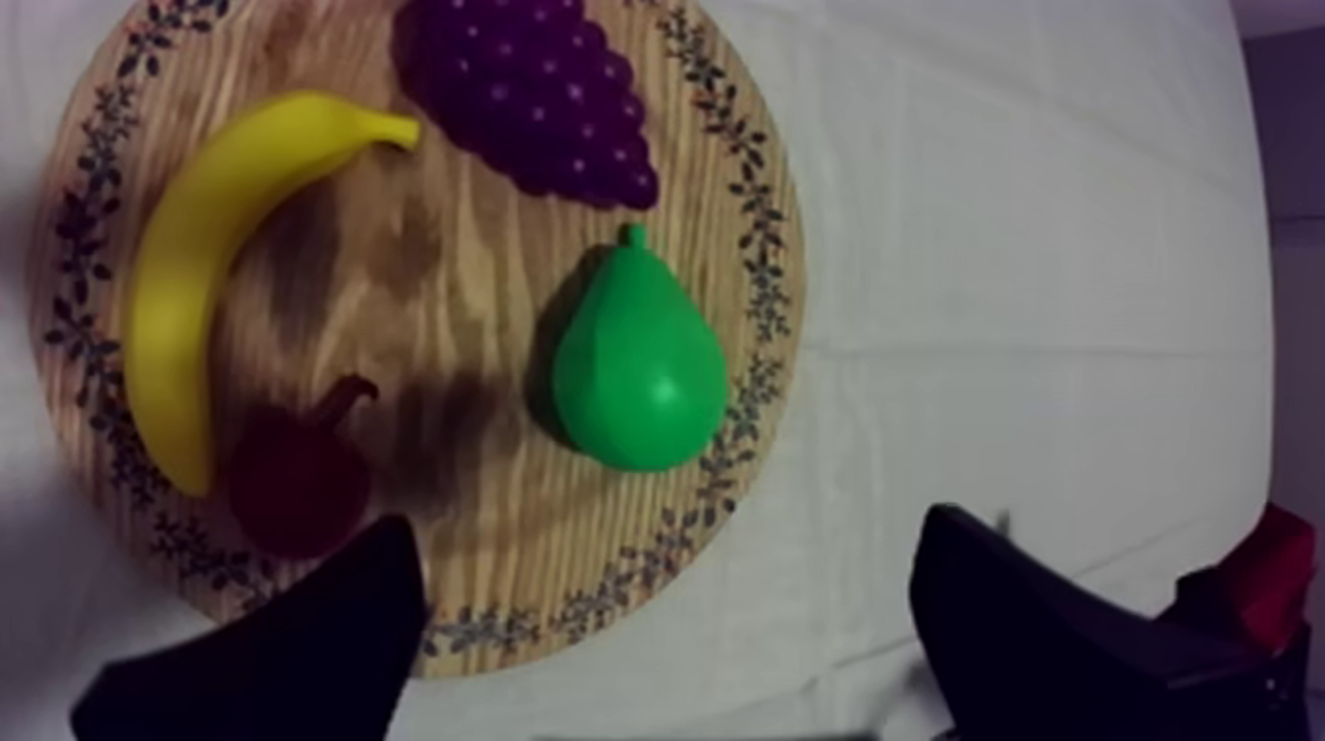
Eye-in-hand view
(1) To look directly at the banana, should a person sharing the camera's viewpoint turn left or right?
Solution: left
(2) If the banana were turned to face the grapes at pixel <535, 91>, would it be facing to the right or left in the photo?
Solution: right
